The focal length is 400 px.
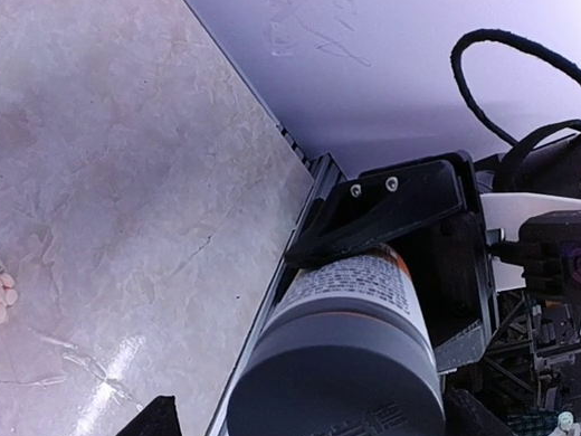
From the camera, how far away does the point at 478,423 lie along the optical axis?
7.1 centimetres

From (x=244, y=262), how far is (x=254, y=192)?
0.096m

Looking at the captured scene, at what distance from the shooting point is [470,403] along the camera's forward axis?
0.080 metres

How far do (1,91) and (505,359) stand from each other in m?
4.131

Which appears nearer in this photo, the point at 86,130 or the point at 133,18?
the point at 86,130

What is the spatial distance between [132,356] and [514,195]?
0.299 metres

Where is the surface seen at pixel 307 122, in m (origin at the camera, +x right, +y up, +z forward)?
(0.029, 0.163, 0.660)

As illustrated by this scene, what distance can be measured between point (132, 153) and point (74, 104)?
0.248ft

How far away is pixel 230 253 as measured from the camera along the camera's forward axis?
1.408 feet

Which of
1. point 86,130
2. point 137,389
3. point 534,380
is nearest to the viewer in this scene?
point 137,389

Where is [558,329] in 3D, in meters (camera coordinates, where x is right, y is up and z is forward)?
(2.493, -1.044, 3.003)

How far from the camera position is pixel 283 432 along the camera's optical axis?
80 mm

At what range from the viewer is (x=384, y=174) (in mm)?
171

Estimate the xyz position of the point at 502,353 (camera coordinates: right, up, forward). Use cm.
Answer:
(203.6, -131.6, 328.4)

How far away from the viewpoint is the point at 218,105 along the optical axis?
0.487m

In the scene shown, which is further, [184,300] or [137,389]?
[184,300]

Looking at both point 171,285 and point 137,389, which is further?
point 171,285

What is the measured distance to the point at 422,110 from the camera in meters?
0.585

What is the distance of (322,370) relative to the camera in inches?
2.99

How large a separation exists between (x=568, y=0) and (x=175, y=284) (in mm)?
617

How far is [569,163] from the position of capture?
193mm

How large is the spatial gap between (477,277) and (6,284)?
0.957 ft

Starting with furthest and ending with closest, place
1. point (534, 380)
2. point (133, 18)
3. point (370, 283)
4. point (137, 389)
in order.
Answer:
point (534, 380) → point (133, 18) → point (137, 389) → point (370, 283)
